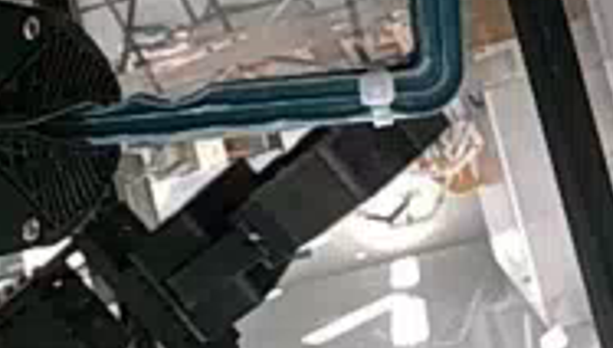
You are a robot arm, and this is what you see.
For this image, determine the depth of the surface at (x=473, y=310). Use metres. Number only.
0.699
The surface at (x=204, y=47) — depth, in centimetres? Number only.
77.3
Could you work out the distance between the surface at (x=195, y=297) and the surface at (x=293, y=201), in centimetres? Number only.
6.1
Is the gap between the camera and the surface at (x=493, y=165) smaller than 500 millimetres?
no
